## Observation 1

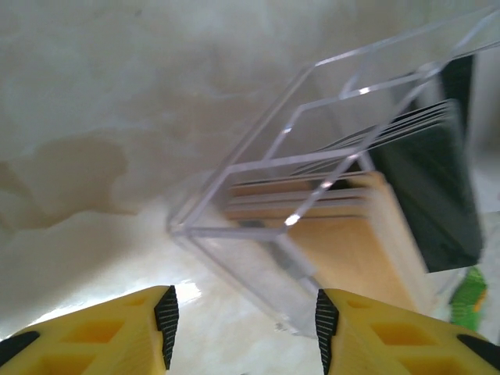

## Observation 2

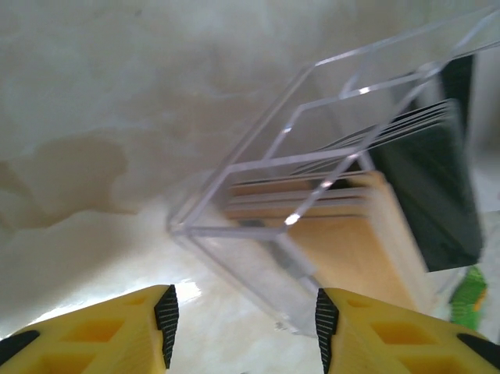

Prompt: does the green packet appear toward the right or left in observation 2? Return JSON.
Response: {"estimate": "right"}

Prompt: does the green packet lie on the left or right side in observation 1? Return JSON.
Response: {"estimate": "right"}

